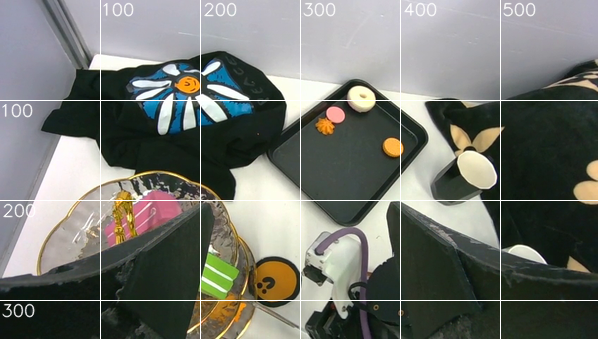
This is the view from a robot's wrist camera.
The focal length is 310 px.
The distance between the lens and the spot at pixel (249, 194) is 22.8 inches.
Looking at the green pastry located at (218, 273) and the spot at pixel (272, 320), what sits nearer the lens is the green pastry located at (218, 273).
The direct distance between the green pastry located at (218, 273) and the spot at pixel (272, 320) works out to 10.5 inches.
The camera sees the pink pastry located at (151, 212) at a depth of 10.5 inches.
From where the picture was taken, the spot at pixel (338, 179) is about 24.9 inches away.
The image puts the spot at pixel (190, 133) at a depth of 22.1 inches.
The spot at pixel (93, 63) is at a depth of 25.1 inches.
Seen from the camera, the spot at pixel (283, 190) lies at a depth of 23.5 inches.
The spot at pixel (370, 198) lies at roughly 24.7 inches from the camera.
